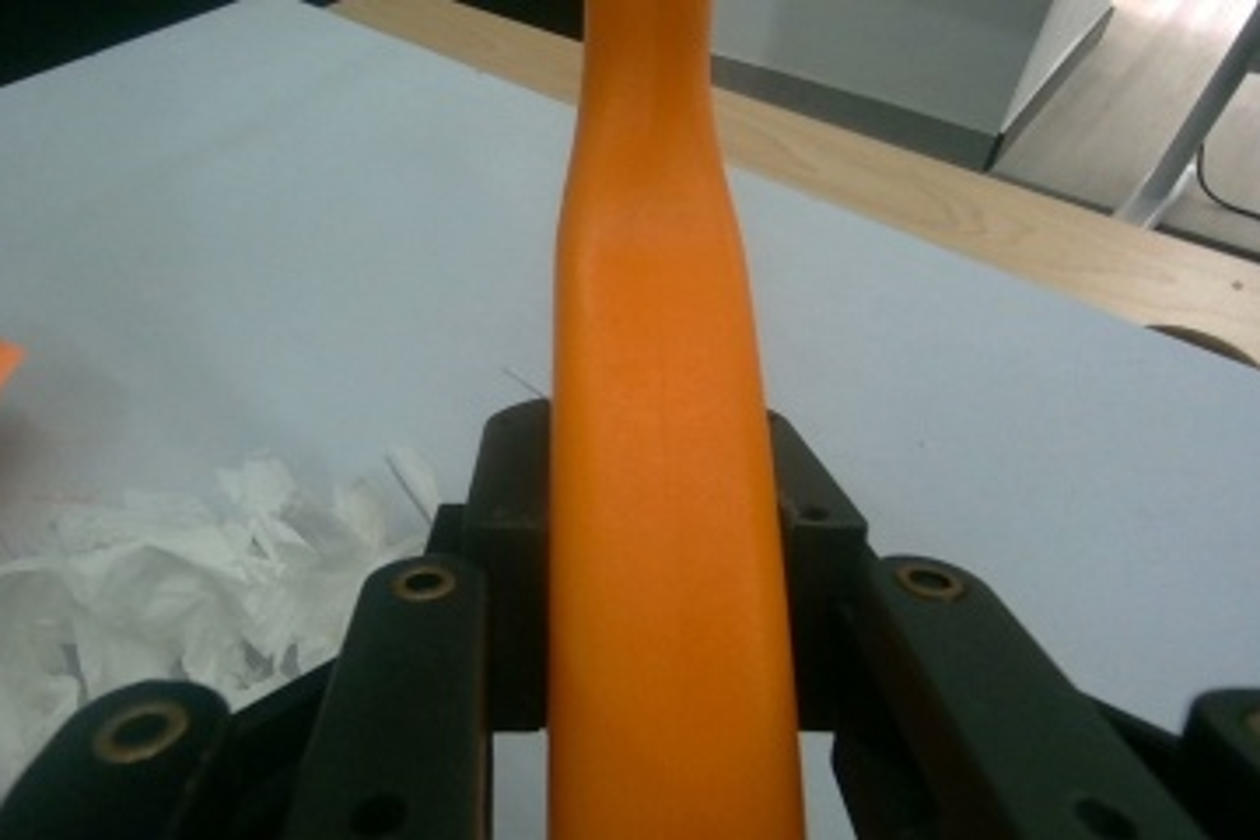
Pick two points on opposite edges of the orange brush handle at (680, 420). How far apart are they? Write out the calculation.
Actual span ≈ 2.3 cm
Opposite edges: (554, 420), (764, 420)
Apparent span = 764 − 554 = 210 px
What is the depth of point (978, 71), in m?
1.402
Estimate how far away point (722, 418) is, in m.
0.080
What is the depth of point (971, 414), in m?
0.238
